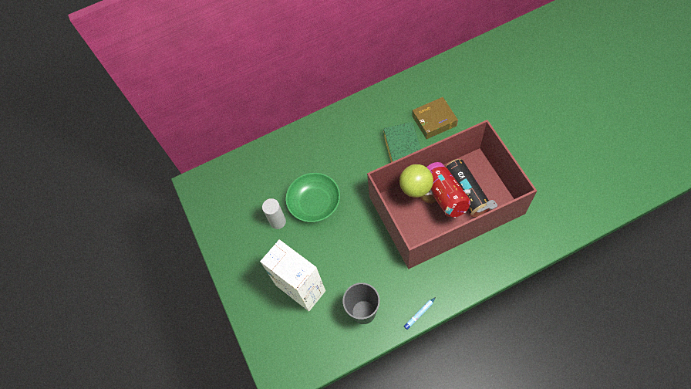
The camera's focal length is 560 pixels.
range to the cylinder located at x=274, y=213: 1.25 m
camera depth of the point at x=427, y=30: 1.75 m
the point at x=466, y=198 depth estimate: 1.19 m
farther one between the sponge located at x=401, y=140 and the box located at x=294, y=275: the sponge
